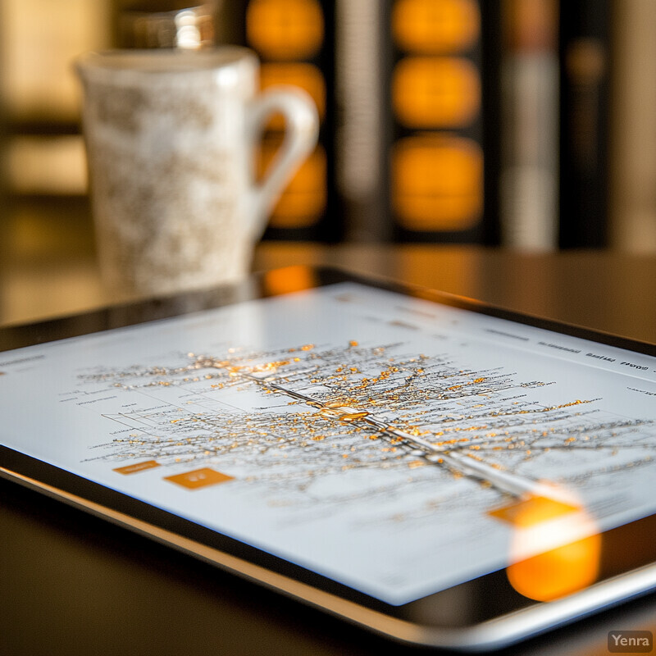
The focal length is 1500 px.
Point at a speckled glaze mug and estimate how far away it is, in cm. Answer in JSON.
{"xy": [184, 165], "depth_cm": 60.9}
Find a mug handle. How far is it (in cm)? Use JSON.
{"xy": [288, 149], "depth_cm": 64.8}
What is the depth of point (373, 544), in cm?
39.4
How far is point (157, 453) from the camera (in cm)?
43.6
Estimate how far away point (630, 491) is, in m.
0.41
